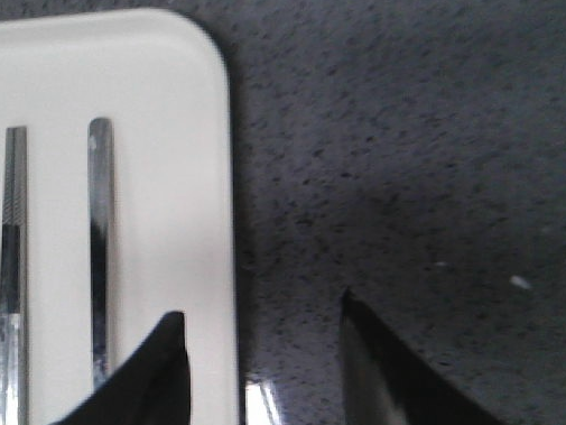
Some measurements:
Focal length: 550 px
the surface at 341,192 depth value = 0.223 m.
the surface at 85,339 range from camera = 0.219 m.
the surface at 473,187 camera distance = 0.222 m.
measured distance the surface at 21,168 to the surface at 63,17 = 0.066 m.
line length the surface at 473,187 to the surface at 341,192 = 0.051 m.
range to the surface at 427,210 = 0.222 m.
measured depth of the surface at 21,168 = 0.223 m.
